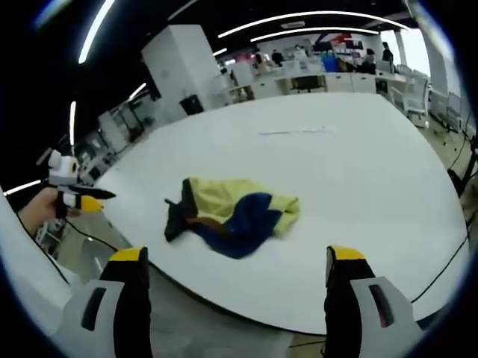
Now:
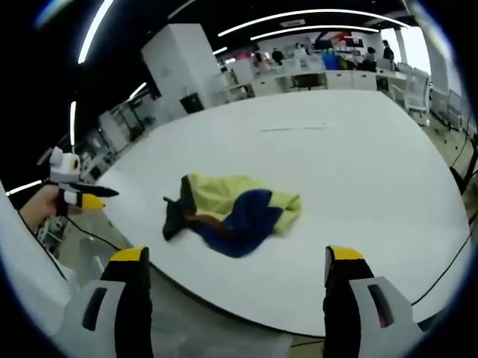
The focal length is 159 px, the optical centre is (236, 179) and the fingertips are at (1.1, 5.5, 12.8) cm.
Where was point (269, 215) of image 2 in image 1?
[268, 218]
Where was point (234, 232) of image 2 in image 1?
[235, 234]
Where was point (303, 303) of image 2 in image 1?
[303, 303]
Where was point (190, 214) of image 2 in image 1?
[191, 216]
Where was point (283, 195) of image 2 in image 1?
[282, 198]
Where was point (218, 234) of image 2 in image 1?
[219, 236]
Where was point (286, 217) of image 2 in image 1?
[285, 219]
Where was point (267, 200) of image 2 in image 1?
[267, 203]
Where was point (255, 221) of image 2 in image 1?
[255, 223]
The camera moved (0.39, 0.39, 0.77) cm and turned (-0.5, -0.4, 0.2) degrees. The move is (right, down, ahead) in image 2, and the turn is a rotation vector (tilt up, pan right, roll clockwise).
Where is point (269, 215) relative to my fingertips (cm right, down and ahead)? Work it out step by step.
Match in image 1: (268, 218)
Lens distortion: small
With the camera's turn undone = (268, 218) rotated by (0.5, 0.4, -0.2) degrees = (269, 216)
Disparity in y = 216 - 215 = 1 px, too small to triangulate
Depth ≈ 27.0 cm
Right of the camera ≈ 5.8 cm
Down from the camera ≈ 6.5 cm
From the fingertips = (right, down, depth) - fingertips = (5.8, 6.5, 27.0) - (1.1, 5.5, 12.8) = (4.7, 1.0, 14.2) cm
Between the fingers? no
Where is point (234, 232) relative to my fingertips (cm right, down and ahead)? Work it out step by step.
Match in image 1: (235, 234)
Lens distortion: small
With the camera's turn undone = (235, 234) rotated by (0.5, 0.4, -0.2) degrees = (236, 232)
Disparity in x = 236 - 234 = 2 px, too small to triangulate
Depth ≈ 26.2 cm
Right of the camera ≈ -0.4 cm
Down from the camera ≈ 9.2 cm
From the fingertips = (right, down, depth) - fingertips = (-0.4, 9.2, 26.2) - (1.1, 5.5, 12.8) = (-1.5, 3.7, 13.4) cm
Between the fingers? no
